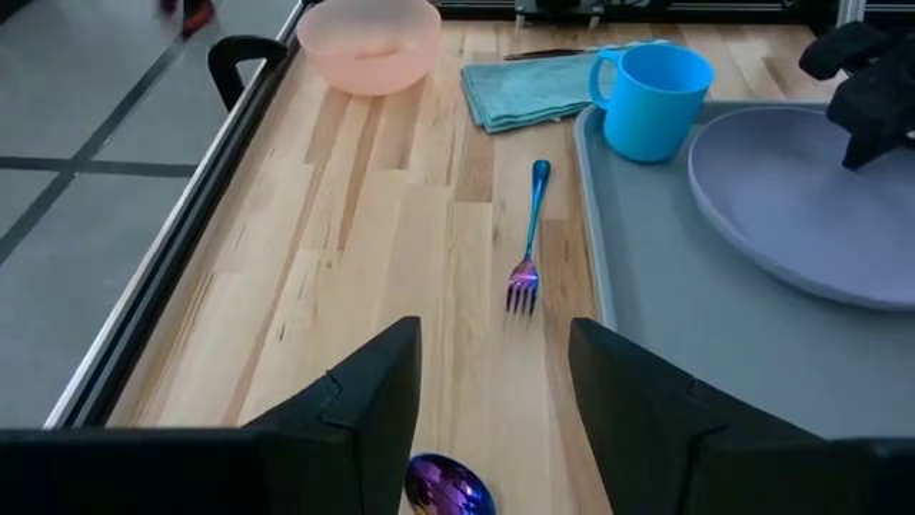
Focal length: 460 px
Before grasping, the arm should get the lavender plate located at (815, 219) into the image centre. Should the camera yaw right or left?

right

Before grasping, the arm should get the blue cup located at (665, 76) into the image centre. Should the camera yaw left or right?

right

